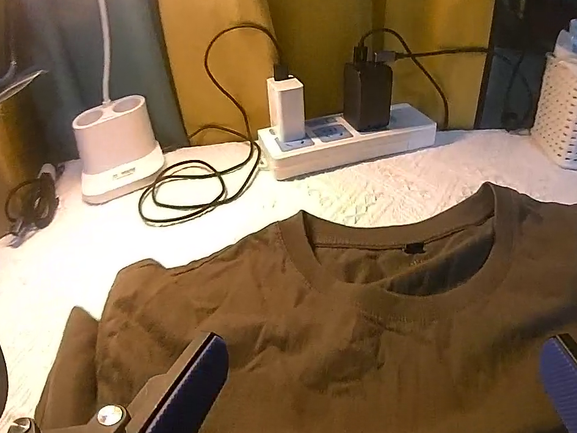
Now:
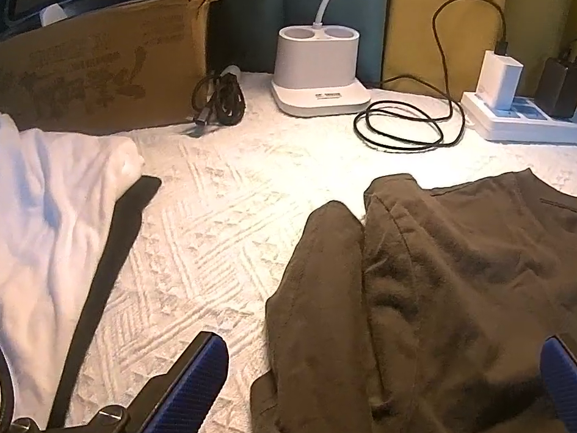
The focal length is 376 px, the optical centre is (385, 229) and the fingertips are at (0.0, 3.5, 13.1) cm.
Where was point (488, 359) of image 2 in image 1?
out of view
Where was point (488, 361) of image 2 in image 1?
out of view
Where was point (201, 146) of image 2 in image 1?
[19, 255]
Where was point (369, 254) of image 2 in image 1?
[96, 361]
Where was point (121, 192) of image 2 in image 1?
out of view
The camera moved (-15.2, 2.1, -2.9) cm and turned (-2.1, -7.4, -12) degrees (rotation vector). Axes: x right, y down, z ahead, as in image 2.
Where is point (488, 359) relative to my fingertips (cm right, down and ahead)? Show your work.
In image 1: out of view, so can't triangulate
Estimated depth ~ 18.0 cm
Right of the camera ~ 5.3 cm
Down from the camera ~ 6.7 cm
Offset = (right, down, depth) - fingertips = (5.3, 6.7, 18.0) - (0.0, 3.5, 13.1) = (5.3, 3.2, 4.9) cm
Would the fingertips close on that exact spot? no
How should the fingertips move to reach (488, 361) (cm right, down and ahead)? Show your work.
In image 1: out of view, so can't triangulate
Estimated depth ~ 18.0 cm
Right of the camera ~ 5.3 cm
Down from the camera ~ 6.8 cm
Offset = (right, down, depth) - fingertips = (5.3, 6.8, 18.0) - (0.0, 3.5, 13.1) = (5.3, 3.3, 4.9) cm
Would the fingertips close on that exact spot? no
